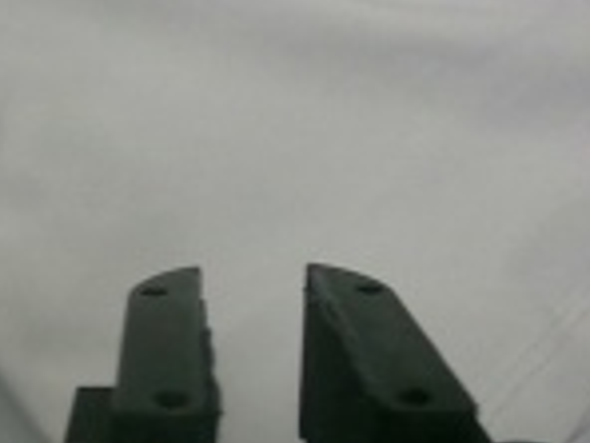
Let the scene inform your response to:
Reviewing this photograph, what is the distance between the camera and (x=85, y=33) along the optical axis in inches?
5.84

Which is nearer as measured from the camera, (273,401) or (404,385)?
(404,385)

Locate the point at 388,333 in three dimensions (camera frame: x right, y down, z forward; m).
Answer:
(0.009, 0.011, 0.089)

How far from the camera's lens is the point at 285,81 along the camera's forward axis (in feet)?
0.52

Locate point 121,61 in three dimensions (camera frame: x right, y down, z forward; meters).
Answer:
(-0.030, -0.027, 0.149)

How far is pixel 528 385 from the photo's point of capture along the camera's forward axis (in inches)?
6.16

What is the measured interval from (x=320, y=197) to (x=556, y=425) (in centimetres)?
5.7

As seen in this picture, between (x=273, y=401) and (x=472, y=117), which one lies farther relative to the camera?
(x=472, y=117)

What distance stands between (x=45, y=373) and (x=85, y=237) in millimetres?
23

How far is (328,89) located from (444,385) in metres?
0.09

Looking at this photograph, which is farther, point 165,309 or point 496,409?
point 496,409

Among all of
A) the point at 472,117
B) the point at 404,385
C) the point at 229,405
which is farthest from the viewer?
the point at 472,117

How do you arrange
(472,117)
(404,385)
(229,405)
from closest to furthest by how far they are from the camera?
(404,385), (229,405), (472,117)

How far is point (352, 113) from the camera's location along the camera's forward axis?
0.528ft

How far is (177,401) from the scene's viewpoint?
7.5cm

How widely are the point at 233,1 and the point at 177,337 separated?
9.0 centimetres

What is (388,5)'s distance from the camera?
170 millimetres

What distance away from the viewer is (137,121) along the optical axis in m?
0.15

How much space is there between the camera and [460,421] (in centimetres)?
7.6

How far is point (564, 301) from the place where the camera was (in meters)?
0.16

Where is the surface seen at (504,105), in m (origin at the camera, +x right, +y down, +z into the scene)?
(0.039, -0.022, 0.173)

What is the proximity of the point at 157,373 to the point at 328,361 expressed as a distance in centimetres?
2.1

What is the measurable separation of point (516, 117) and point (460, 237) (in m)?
0.03
